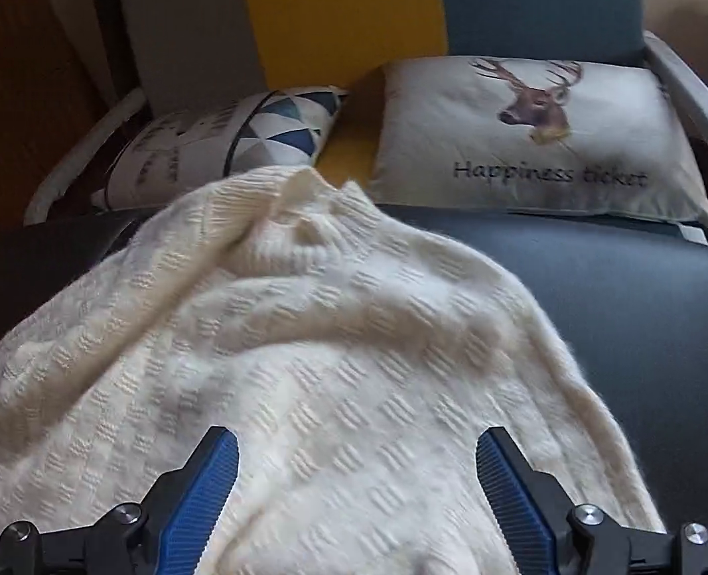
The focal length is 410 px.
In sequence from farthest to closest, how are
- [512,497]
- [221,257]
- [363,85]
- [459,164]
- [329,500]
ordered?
[363,85], [459,164], [221,257], [329,500], [512,497]

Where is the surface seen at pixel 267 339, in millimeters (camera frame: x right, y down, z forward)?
(-54, 32, 249)

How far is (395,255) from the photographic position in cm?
26.6

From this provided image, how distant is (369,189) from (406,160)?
0.073 m

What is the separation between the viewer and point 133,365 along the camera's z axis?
0.257 meters

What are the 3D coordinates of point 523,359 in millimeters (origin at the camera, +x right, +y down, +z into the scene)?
(92, 38, 206)

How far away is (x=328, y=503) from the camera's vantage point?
182 mm

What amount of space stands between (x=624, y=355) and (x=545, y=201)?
1.150 ft

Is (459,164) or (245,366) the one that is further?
(459,164)

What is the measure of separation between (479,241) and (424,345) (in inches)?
4.28

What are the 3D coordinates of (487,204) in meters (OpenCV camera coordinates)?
(0.183, -0.116, 0.536)

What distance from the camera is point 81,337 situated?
0.248 m

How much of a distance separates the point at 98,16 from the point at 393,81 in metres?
0.862

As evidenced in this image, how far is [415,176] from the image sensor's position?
21.86 inches

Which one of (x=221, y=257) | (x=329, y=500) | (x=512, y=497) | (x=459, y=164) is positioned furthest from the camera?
(x=459, y=164)

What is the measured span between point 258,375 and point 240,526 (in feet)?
0.296

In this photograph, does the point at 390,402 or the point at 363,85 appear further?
the point at 363,85

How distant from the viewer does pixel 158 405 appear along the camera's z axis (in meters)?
0.235

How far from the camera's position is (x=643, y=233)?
26.9cm

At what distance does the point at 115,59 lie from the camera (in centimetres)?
84.4

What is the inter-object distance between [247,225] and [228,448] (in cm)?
20.7

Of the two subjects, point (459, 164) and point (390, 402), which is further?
point (459, 164)

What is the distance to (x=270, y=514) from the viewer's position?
17.9cm
